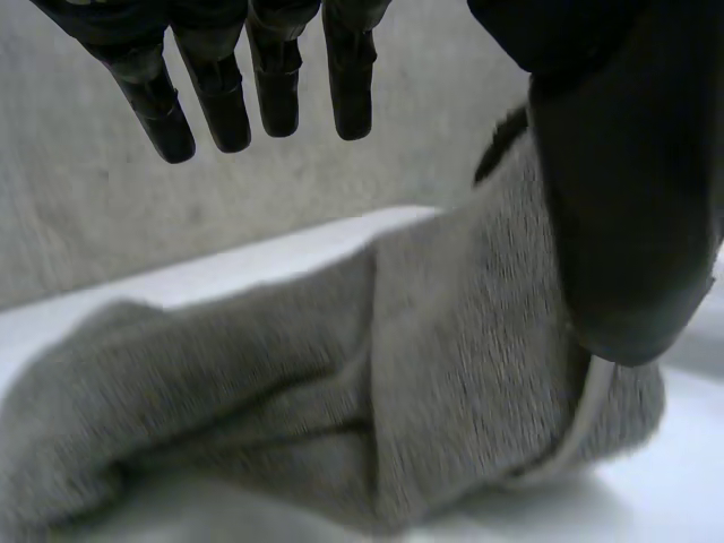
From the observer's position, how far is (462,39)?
1.010m

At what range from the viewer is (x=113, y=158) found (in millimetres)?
616

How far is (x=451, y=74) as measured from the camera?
102.4cm

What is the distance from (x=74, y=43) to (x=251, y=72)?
9.69 inches

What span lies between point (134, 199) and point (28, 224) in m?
0.131

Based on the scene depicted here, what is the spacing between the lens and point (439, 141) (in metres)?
1.039

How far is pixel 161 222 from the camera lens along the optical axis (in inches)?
26.43

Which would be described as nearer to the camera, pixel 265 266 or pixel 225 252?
pixel 265 266

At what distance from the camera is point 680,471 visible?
0.809 ft

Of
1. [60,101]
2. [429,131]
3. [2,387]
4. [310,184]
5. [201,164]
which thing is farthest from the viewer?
[429,131]

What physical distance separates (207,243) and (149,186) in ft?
0.405

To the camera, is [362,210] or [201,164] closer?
[201,164]

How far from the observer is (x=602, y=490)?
0.240 metres

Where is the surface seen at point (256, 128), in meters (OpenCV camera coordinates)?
(-0.179, -0.246, 0.741)

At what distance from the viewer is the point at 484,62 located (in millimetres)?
1075

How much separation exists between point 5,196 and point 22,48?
0.181 meters

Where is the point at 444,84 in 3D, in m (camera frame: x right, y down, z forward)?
(0.186, -0.439, 1.016)

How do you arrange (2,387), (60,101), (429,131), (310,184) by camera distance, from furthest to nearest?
(429,131) > (310,184) > (60,101) > (2,387)

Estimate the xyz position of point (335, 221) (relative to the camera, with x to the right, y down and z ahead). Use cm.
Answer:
(-5.5, -10.7, 88.3)

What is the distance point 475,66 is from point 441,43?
0.124m

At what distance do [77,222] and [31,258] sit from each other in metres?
0.072

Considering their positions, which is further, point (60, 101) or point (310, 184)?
point (310, 184)

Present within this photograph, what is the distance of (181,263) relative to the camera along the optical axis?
701 mm
